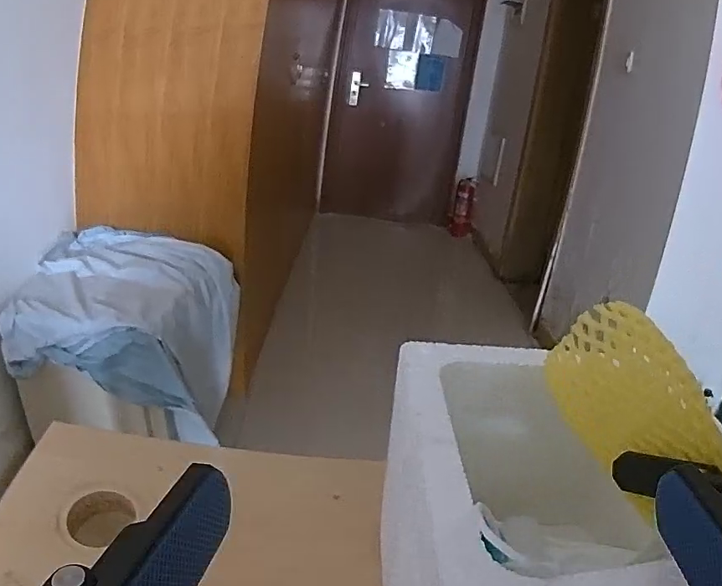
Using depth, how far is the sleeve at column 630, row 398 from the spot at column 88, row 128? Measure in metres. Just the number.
1.62
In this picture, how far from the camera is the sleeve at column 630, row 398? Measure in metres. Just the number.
0.21
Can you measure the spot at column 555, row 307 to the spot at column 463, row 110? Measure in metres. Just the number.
2.12
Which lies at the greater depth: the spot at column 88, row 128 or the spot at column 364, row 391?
spot at column 364, row 391
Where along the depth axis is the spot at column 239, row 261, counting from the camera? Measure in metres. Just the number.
1.55
